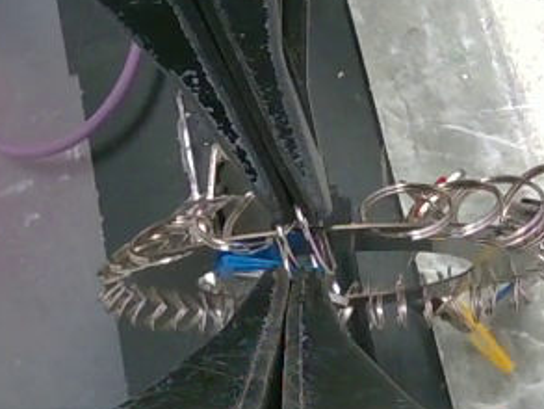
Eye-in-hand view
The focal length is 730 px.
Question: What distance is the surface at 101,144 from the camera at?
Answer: About 16.1 inches

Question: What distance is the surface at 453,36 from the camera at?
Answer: About 14.7 inches

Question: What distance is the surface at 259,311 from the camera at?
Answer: About 4.6 inches

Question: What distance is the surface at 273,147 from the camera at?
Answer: About 5.4 inches

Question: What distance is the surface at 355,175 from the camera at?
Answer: About 14.7 inches

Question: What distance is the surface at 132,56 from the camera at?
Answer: About 16.2 inches

